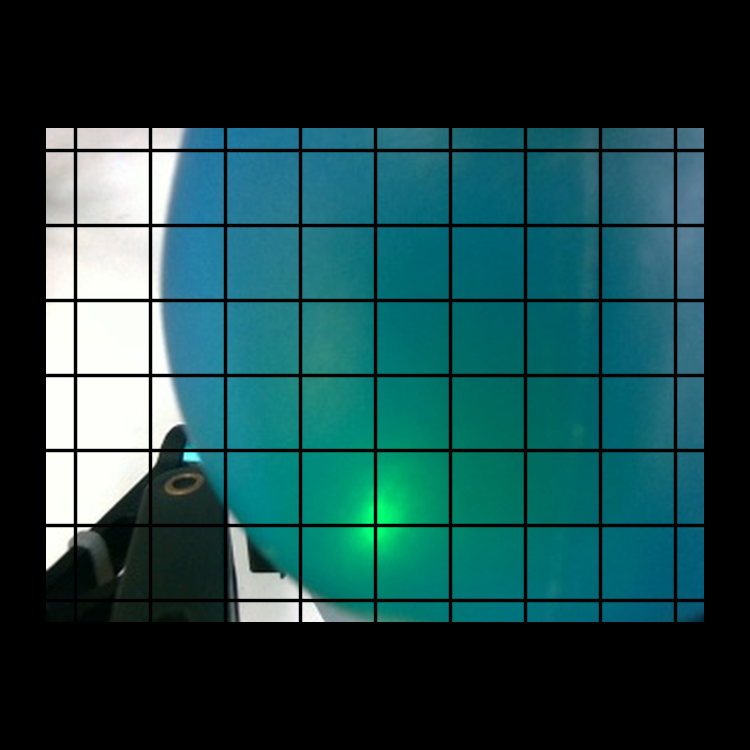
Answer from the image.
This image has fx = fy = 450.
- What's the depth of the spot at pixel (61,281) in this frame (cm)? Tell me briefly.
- 27.3 centimeters from the camera.
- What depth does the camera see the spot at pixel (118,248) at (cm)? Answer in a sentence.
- I'd say 29.0 centimeters.
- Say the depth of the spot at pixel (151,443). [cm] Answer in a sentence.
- The depth is 22.9 centimeters.
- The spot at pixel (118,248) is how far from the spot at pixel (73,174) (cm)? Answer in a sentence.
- It's about 8.9 centimeters.
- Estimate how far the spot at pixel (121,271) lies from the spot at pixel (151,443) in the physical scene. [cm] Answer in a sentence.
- That's roughly 12.5 centimeters.
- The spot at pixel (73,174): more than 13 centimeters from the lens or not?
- Yes.
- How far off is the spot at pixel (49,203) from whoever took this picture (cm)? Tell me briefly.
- About 30.5 centimeters.
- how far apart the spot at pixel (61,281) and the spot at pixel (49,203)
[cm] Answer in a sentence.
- The distance is about 7.7 centimeters.
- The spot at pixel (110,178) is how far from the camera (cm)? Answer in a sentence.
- It's about 32.2 centimeters away.
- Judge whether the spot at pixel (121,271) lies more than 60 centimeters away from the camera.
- No.
